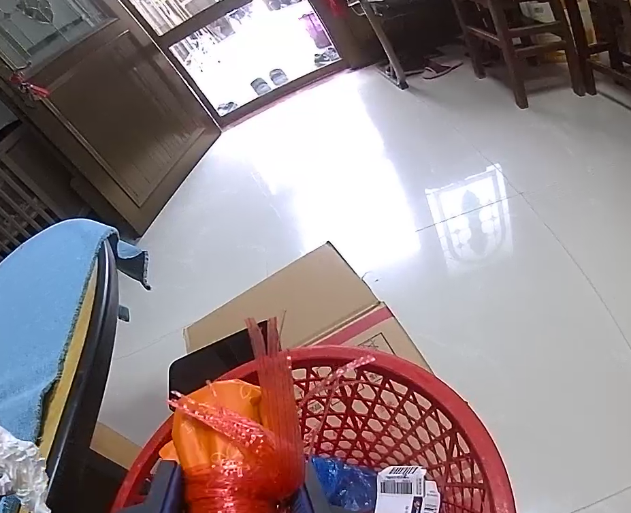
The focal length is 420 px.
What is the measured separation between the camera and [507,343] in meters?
0.815

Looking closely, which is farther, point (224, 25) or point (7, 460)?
point (224, 25)

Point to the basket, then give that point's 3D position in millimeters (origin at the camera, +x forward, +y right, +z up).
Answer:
[484, 461], at (165, 82, -87)

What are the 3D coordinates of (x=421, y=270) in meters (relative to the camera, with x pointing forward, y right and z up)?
(1.064, 0.273, -0.028)

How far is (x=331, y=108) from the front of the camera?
208.9 cm

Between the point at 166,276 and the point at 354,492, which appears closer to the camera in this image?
the point at 354,492

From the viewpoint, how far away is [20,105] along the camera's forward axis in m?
1.401

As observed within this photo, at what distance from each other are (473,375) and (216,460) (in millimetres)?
807

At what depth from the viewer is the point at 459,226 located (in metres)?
1.121

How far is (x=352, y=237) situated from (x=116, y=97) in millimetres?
1461

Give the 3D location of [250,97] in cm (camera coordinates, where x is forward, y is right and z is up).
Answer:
(274.8, -39.2, 111.8)

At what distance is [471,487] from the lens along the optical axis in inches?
7.07

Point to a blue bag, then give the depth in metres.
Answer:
[340, 482], 0.272 metres

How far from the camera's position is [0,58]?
1.292 meters

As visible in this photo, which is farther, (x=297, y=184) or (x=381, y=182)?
(x=297, y=184)

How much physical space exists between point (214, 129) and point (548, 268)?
7.078 feet

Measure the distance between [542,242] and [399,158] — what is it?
0.661m

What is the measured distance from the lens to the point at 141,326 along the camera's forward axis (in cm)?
140.9

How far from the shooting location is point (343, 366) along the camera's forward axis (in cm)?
24.6
